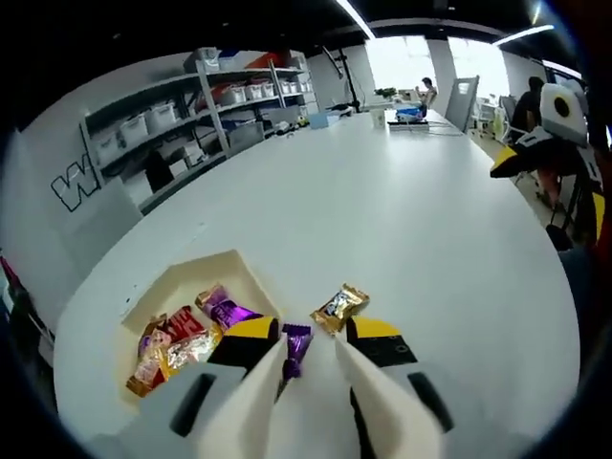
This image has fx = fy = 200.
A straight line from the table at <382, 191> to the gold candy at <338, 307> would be 209 millimetres long.
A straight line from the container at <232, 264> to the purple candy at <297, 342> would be 116 millimetres long.
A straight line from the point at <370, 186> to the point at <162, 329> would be 349 millimetres long.
